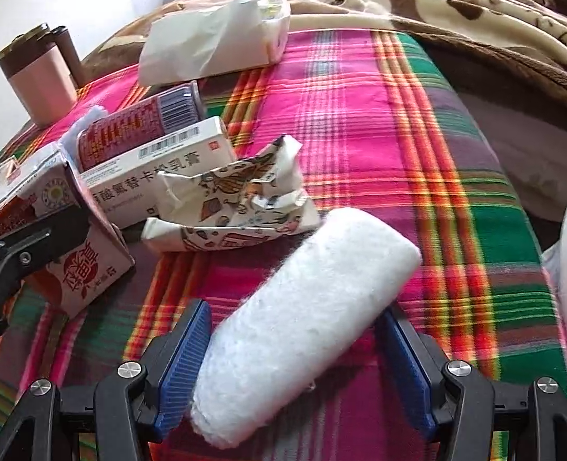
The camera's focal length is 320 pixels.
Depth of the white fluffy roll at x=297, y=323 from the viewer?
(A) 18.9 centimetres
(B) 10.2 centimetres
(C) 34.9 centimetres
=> B
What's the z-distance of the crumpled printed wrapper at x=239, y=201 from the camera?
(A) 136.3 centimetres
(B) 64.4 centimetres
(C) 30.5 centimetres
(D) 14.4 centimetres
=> D
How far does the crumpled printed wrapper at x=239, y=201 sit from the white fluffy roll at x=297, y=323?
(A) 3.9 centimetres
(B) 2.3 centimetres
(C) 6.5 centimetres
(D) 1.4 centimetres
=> C
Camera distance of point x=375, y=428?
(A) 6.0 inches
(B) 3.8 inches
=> B
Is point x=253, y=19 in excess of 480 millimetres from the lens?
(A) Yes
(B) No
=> B
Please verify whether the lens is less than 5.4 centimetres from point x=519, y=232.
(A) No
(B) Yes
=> A
